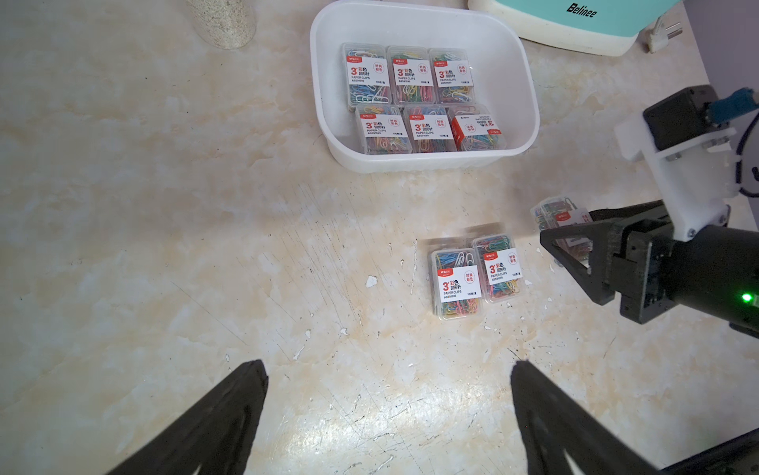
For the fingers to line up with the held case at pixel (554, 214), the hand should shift 17.7 centimeters right.
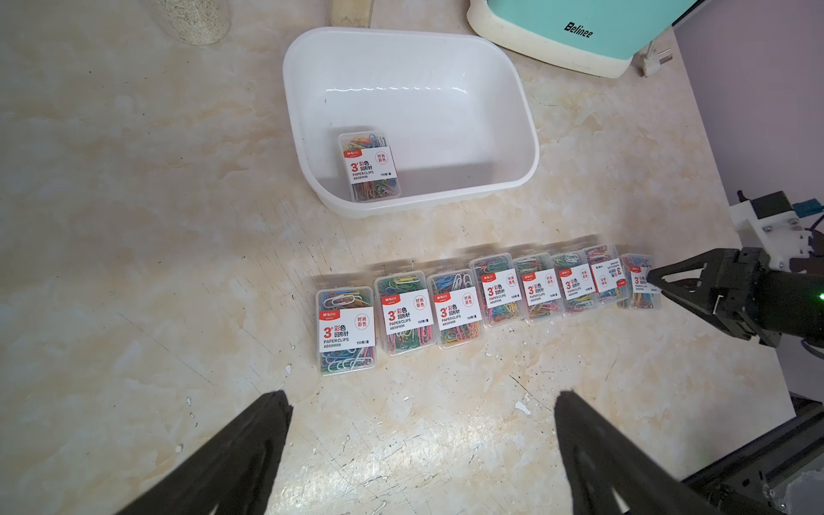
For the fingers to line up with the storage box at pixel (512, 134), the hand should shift 11.3 centimeters right.
